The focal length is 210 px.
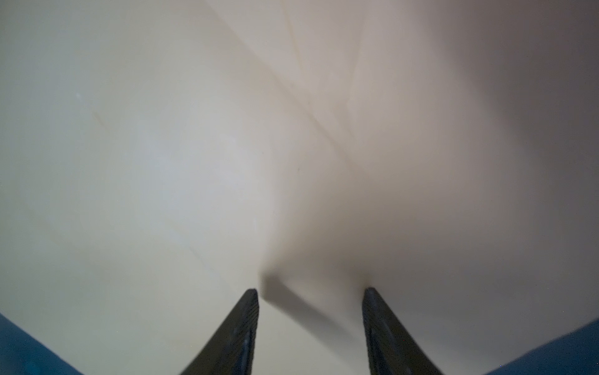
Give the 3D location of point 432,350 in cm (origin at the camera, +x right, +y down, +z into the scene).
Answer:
(6.4, 7.6, 10.3)

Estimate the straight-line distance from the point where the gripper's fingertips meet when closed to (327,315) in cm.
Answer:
1.8

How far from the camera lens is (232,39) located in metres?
0.08

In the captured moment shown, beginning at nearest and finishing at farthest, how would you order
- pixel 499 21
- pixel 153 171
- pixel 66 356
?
pixel 499 21 → pixel 153 171 → pixel 66 356

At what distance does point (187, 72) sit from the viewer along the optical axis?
3.16 inches

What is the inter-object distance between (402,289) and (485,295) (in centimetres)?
3.5

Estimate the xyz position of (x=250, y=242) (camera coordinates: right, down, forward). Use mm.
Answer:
(-24, 25, 98)

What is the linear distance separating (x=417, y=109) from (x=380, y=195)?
0.107 feet

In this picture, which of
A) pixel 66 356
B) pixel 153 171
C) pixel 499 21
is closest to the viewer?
pixel 499 21

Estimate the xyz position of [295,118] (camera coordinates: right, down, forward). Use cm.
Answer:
(-0.2, -2.4, 8.0)

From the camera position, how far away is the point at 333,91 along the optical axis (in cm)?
7.7

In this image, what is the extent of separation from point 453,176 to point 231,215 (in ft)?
0.30

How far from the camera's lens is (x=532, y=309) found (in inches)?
3.62

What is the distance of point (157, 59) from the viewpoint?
0.08m

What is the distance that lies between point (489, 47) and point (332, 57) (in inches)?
2.02

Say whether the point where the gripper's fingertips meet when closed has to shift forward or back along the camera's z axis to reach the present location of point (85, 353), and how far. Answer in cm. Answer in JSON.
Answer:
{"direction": "forward", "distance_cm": 3.7}

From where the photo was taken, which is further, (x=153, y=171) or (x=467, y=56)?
(x=153, y=171)

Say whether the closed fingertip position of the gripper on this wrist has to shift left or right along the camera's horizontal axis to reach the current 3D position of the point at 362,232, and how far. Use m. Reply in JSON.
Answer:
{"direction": "right", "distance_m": 0.026}

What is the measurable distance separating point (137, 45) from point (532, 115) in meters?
0.14

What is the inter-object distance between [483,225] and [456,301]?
3.6cm

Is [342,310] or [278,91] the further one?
[342,310]

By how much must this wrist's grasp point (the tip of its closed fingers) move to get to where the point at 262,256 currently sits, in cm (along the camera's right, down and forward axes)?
(-1.9, -1.9, 0.4)

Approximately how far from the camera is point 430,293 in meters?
0.10

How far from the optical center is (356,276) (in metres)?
0.10

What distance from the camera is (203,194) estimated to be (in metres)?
0.09

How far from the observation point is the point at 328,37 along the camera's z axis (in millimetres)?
72

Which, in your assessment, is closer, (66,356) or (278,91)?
(278,91)
